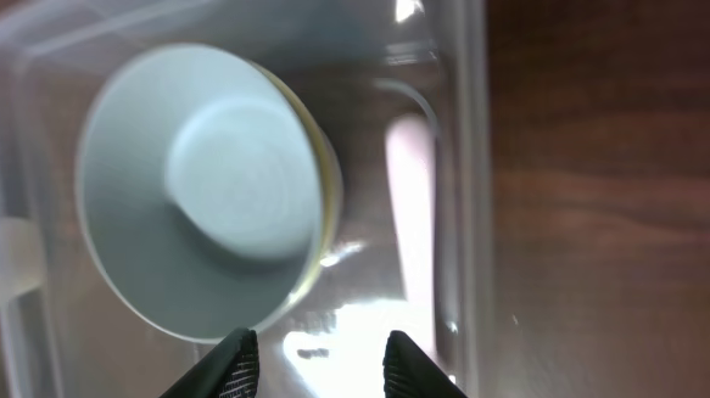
- Aligning with the container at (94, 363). Lateral correction? Vertical correction? Answer in a sentence.
- Slide 16.8 cm left and 15.1 cm down.
- How much more must the gripper move forward for its fingers to be level with the container? Tell me briefly.
- Looks like 15.0 cm.
